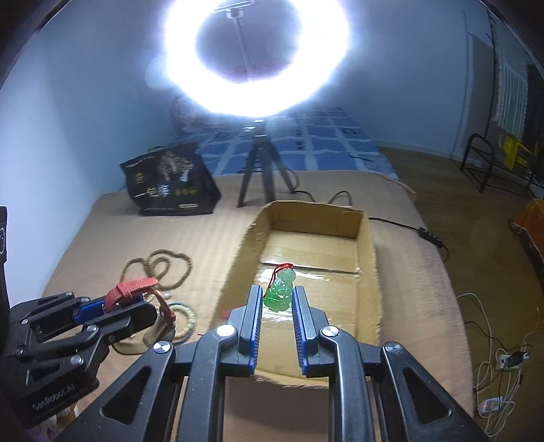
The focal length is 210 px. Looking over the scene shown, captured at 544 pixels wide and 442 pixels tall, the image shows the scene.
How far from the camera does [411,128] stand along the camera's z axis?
128.0 cm

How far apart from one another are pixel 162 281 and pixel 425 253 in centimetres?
48.3

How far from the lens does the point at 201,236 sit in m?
0.398

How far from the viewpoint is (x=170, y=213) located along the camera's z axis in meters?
0.456

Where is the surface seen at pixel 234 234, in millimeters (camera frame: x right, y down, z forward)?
(-74, -4, 395)

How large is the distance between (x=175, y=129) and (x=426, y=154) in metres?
1.944

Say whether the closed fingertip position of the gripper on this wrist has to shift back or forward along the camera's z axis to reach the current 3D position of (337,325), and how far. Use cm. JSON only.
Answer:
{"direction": "forward", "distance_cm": 11.6}

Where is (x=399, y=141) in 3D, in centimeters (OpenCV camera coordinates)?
(105.6, -79.4, 139.8)

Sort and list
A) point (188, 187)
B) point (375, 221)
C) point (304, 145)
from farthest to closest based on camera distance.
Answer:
point (304, 145) > point (188, 187) > point (375, 221)

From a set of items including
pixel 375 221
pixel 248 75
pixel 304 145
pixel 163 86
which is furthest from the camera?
pixel 163 86

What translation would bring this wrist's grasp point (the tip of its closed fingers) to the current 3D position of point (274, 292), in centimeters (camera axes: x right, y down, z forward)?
(-0.1, -0.2, -0.5)

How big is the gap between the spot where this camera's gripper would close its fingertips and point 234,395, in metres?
0.178

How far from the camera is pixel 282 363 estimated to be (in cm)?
21.8

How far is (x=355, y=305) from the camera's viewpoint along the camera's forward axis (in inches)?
10.39

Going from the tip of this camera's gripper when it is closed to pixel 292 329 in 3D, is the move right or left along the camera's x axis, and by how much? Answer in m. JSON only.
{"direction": "right", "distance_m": 0.023}

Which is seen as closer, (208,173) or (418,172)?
(208,173)

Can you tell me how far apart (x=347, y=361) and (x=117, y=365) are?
351mm

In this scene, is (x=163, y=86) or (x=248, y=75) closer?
(x=248, y=75)

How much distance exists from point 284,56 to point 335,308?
357 millimetres

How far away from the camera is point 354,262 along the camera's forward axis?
311 mm

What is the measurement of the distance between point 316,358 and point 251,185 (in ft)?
1.567

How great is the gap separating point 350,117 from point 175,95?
1.030 meters

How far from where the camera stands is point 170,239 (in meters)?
0.402

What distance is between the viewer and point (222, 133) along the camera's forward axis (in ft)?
2.930

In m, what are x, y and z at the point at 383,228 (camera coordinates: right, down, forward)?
(0.212, -0.014, 0.366)

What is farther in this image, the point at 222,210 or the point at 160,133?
the point at 160,133

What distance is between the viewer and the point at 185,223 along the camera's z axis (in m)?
0.433
